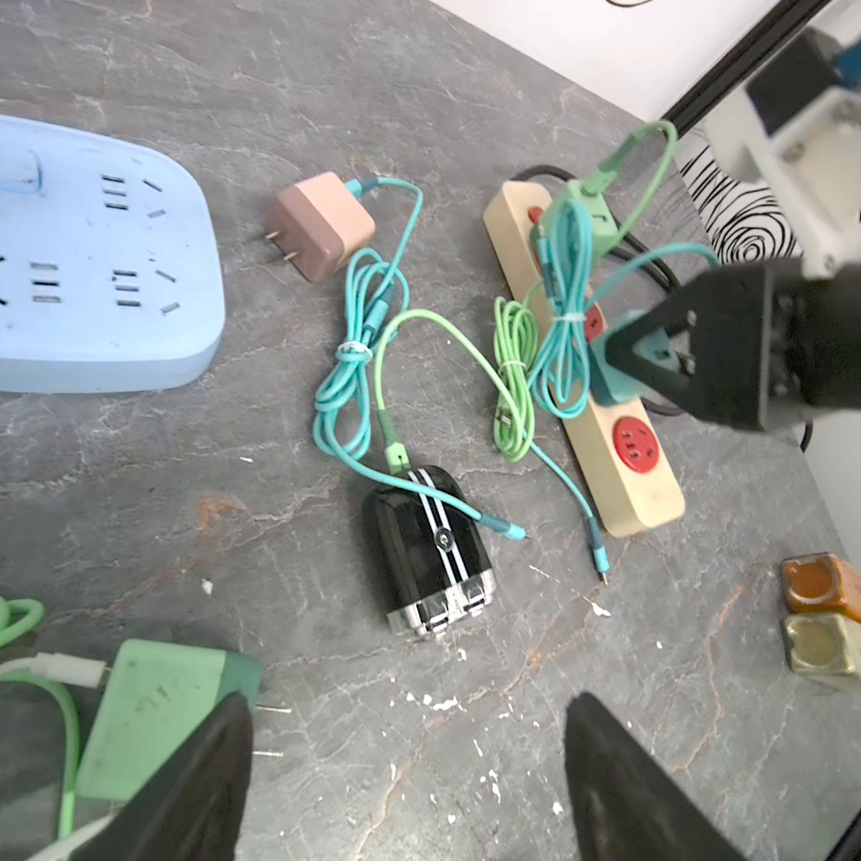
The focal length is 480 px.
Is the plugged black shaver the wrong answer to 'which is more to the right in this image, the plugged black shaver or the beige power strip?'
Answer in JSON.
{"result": "yes"}
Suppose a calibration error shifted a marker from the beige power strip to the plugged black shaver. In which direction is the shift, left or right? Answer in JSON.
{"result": "left"}
